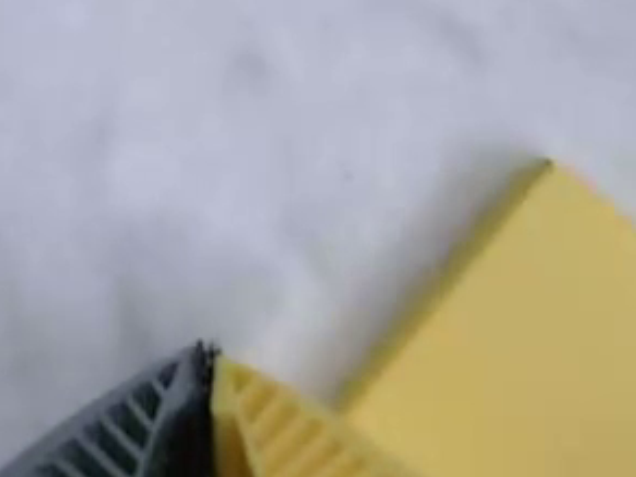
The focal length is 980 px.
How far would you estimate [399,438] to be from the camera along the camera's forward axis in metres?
0.121

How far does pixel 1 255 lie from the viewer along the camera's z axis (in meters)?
0.121

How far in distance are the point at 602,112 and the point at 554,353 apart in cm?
3.0

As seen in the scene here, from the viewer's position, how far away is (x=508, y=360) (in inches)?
4.73

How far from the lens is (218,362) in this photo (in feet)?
0.403

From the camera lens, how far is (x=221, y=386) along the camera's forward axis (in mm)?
118

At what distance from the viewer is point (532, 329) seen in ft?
0.392

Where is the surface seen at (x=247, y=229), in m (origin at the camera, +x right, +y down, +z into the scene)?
(-0.009, -0.001, 0.122)

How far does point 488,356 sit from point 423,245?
0.051ft

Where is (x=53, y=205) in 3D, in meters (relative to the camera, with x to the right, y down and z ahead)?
(-0.033, -0.004, 0.120)

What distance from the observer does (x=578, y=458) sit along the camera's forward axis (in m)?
0.121

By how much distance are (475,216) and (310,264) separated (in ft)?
0.070

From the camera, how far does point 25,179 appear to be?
4.71 inches

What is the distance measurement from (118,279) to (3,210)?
0.055ft
